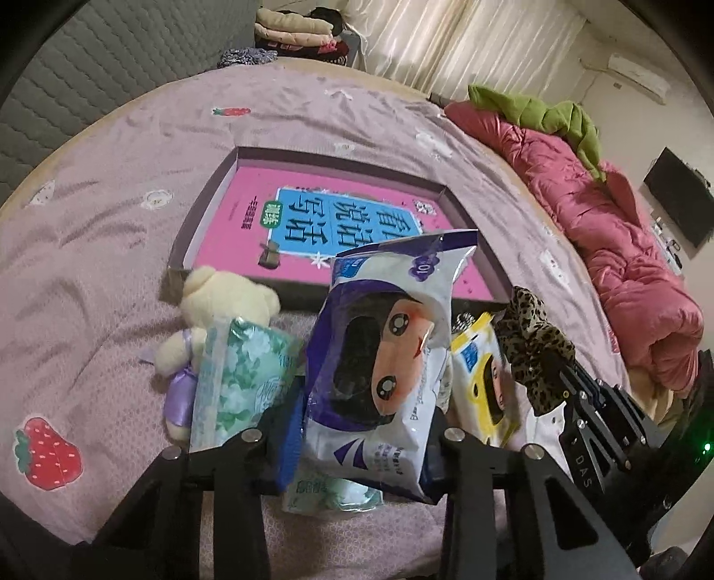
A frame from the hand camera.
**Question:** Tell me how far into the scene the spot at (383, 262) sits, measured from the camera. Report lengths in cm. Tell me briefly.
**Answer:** Relative to the camera, the spot at (383, 262) sits at a depth of 10.9 centimetres.

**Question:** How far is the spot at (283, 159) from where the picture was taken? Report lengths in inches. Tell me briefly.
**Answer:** From where the picture was taken, the spot at (283, 159) is about 11.9 inches away.

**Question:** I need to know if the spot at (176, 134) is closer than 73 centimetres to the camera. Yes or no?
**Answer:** Yes.

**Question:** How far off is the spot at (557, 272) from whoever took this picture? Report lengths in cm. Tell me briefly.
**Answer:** The spot at (557, 272) lies at roughly 39.5 centimetres from the camera.

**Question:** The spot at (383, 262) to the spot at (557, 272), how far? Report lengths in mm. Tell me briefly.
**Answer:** Measured point to point, the spot at (383, 262) and the spot at (557, 272) are 461 millimetres apart.

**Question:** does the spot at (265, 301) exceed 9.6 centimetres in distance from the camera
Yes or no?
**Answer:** Yes.

